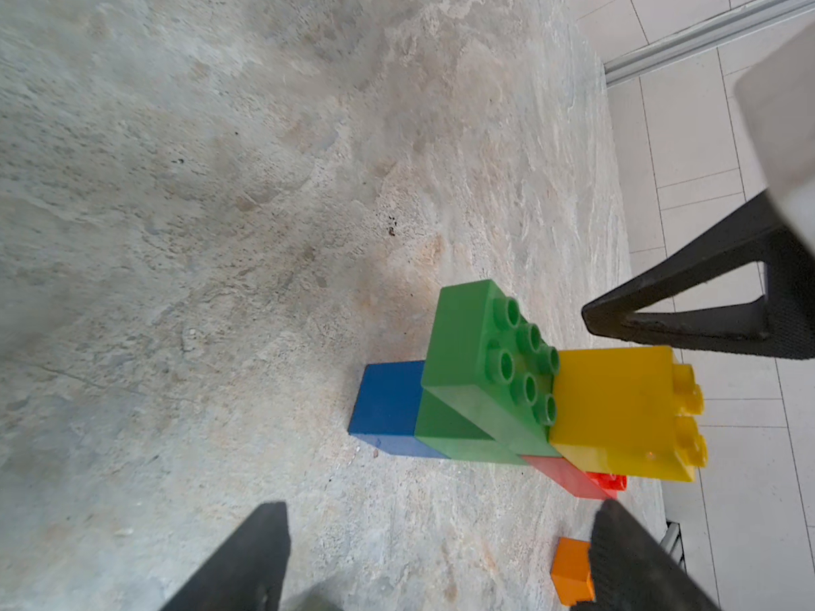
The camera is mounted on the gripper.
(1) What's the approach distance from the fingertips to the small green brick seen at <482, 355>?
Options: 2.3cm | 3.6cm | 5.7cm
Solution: 3.6cm
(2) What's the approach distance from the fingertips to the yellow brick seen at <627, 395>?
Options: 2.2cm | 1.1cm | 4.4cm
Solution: 4.4cm
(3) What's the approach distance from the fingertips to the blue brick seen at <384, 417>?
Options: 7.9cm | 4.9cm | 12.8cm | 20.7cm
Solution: 7.9cm
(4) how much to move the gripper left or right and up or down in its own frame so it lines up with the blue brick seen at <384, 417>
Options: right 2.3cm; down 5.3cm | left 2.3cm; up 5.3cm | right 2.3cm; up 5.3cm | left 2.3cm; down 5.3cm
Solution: left 2.3cm; down 5.3cm
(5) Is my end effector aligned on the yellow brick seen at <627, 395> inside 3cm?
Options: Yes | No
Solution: No
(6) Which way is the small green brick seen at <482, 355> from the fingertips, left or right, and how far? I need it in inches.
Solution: right 0.5in
